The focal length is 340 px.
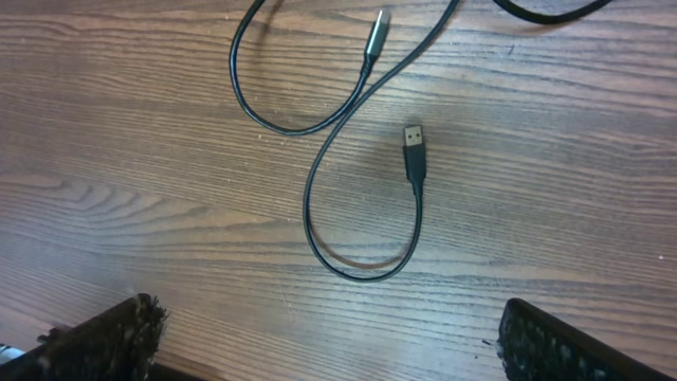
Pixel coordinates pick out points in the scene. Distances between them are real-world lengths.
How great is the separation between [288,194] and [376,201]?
0.07 meters

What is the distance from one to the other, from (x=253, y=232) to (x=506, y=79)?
230mm

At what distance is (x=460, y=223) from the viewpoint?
25.0 cm

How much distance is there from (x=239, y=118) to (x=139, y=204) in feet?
0.49

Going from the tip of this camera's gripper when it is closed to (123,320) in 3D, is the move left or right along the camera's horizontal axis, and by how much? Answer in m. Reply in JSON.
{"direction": "left", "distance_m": 0.048}

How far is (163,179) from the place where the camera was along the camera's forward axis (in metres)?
0.32

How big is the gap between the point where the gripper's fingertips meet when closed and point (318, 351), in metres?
0.25

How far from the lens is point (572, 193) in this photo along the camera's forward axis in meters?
0.22

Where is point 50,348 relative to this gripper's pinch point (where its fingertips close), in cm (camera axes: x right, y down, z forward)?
(-5.3, -0.5, -3.2)

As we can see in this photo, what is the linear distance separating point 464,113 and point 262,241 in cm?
19.6

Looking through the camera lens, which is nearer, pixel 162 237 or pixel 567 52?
pixel 567 52

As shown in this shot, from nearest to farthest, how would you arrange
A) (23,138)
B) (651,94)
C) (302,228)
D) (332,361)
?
1. (651,94)
2. (302,228)
3. (332,361)
4. (23,138)

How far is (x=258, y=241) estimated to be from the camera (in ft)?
1.01

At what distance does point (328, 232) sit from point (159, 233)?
18.1 cm

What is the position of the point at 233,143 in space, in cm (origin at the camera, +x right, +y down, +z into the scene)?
(-8.7, -3.9, 29.2)

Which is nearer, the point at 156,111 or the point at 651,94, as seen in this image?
the point at 651,94

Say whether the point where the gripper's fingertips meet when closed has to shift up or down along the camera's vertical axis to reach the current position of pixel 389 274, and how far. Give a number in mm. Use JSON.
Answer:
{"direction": "down", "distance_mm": 33}

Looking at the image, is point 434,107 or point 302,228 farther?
point 302,228

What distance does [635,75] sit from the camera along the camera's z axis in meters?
0.20

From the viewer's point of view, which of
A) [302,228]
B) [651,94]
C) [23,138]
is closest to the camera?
[651,94]

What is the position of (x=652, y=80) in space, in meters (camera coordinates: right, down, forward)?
(0.183, -0.063, 0.197)

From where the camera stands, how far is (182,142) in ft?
1.01

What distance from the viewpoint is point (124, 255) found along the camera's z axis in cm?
36.5

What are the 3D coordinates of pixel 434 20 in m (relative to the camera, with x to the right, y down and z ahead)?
(0.065, -0.110, 0.224)

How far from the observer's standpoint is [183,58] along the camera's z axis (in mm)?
287

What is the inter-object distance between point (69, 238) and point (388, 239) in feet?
1.20

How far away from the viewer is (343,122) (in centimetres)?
25.7
